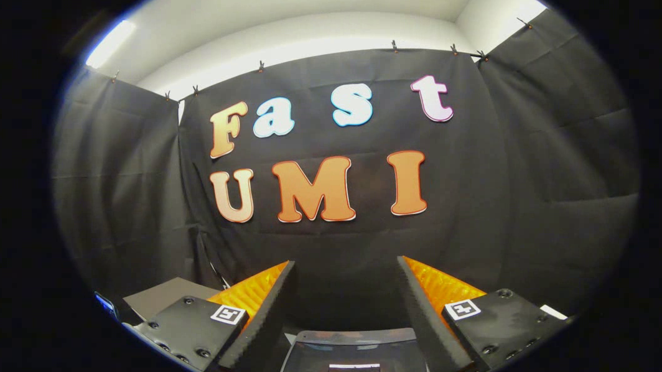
Locate any black cloth booth wall and estimate the distance from the camera (inches). If something is missing from the image, reply 'not visible'. Answer: column 346, row 242, 35.1 in
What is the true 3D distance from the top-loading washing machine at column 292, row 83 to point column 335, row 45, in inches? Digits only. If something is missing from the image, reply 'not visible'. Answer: not visible
How far into the scene is point column 330, row 94, counting from the camera, in inches? Digits only. Answer: 36.4
